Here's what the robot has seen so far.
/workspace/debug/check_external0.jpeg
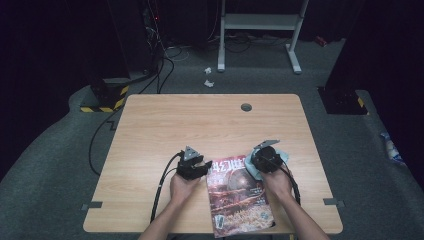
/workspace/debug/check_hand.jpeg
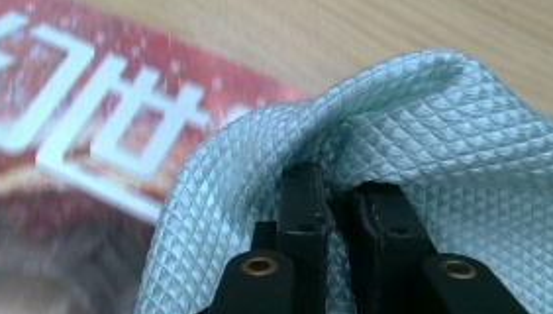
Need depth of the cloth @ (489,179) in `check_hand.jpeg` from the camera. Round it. 9 centimetres
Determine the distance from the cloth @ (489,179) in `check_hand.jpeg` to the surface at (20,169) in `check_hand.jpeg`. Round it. 13 centimetres
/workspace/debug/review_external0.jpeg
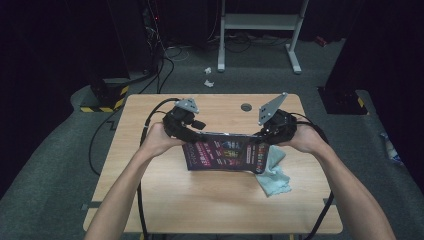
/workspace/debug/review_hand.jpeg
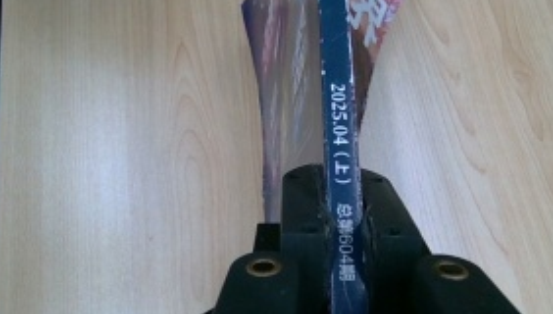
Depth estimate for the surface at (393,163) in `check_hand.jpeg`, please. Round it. 9 centimetres
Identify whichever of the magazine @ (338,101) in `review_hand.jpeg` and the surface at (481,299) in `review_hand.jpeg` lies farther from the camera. The magazine @ (338,101) in `review_hand.jpeg`
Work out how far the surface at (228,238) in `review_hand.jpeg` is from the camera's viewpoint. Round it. 30 centimetres
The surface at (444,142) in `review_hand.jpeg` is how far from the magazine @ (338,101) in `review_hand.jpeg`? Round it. 27 centimetres
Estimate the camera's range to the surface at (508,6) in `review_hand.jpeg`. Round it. 38 centimetres
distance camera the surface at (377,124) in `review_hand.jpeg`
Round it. 34 centimetres
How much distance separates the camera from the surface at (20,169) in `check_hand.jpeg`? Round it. 13 centimetres
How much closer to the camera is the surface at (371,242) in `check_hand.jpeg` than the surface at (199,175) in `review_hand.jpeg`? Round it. 24 centimetres
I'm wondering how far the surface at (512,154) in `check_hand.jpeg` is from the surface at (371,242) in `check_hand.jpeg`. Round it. 4 centimetres
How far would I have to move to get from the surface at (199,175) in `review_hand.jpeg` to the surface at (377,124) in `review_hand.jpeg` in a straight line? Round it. 14 centimetres
